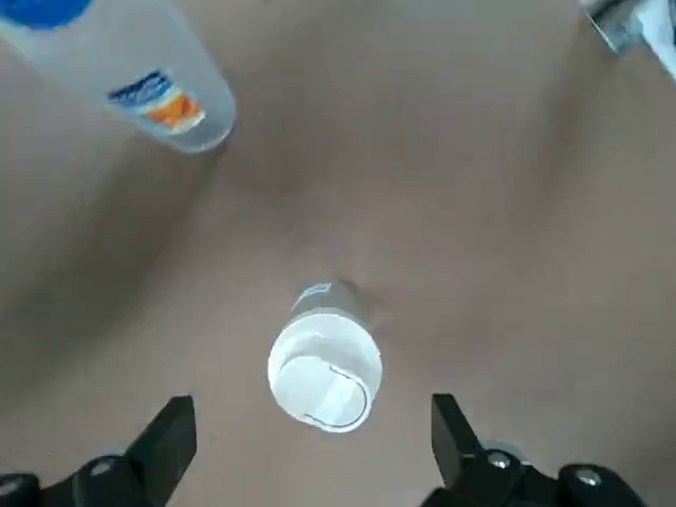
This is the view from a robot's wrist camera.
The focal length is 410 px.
Measured across, the white cap comes to 0.05 m.
Measured point to point, the white cap @ (324, 367) and the blue-capped bottle @ (132, 58) are 0.21 m apart.
Between the blue-capped bottle and the white cap, the greater distance from the camera belongs to the blue-capped bottle.
